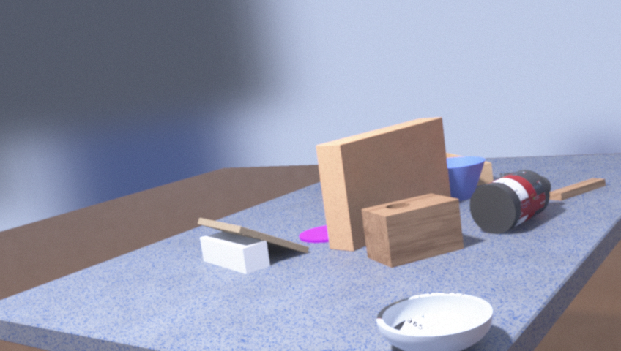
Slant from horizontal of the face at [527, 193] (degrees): 67 degrees
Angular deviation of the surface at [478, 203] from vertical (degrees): 0 degrees
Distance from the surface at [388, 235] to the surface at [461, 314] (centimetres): 21.1 centimetres
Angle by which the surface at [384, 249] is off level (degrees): 90 degrees
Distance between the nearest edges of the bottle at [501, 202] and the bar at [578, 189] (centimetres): 4.9 centimetres
